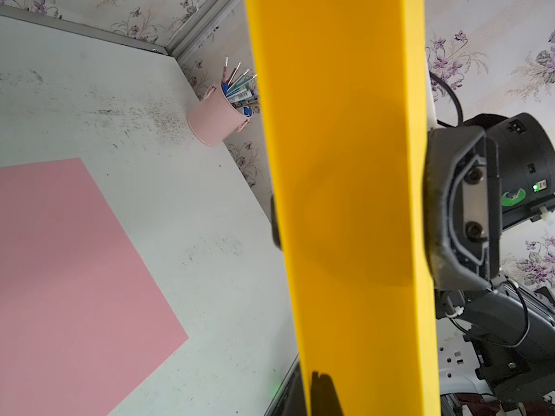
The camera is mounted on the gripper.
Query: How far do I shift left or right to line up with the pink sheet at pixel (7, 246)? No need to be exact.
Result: left: 34 centimeters
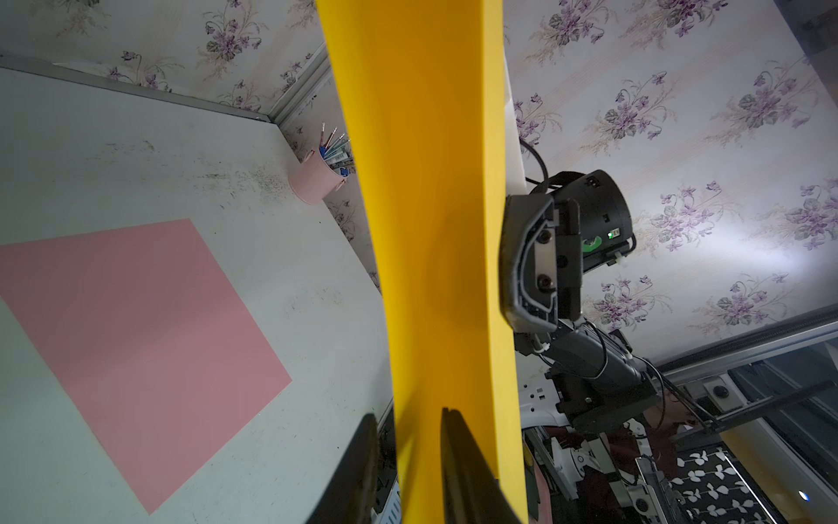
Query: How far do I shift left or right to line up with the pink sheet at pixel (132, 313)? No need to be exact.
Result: left: 35 centimeters
